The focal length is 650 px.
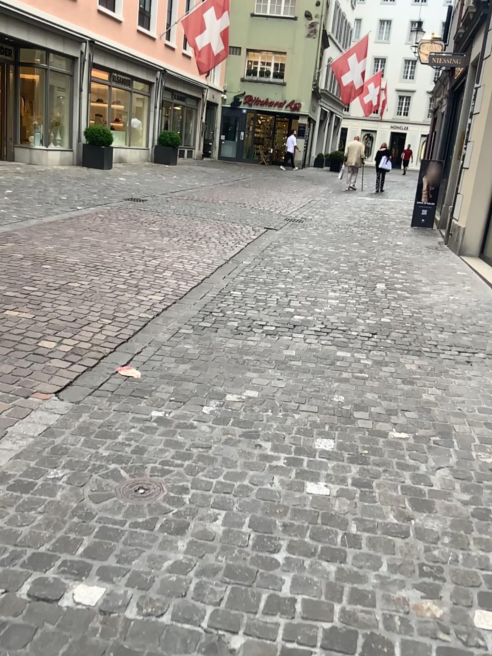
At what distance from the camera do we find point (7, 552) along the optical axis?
6.78 ft

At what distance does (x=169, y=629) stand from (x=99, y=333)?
8.94 ft

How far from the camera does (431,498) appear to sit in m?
2.57

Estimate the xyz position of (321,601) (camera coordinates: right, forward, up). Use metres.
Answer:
(0.23, 1.94, -0.82)

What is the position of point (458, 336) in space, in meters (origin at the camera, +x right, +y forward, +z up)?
(1.59, 4.84, -0.07)

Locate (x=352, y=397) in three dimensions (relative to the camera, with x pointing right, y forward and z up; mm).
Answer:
(588, 3589, -387)

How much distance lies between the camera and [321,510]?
242 centimetres

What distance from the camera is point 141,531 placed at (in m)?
2.21

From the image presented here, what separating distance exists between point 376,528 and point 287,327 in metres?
2.58

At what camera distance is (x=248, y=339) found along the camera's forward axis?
14.7 feet

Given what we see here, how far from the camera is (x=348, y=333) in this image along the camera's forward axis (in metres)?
4.73

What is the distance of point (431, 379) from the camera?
3936mm

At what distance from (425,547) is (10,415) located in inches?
75.3

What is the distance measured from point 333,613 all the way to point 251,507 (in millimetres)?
593

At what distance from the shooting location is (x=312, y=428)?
3.16 metres

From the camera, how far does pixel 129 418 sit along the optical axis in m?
3.10

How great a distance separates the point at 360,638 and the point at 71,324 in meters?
3.11

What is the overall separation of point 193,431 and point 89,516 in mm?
824
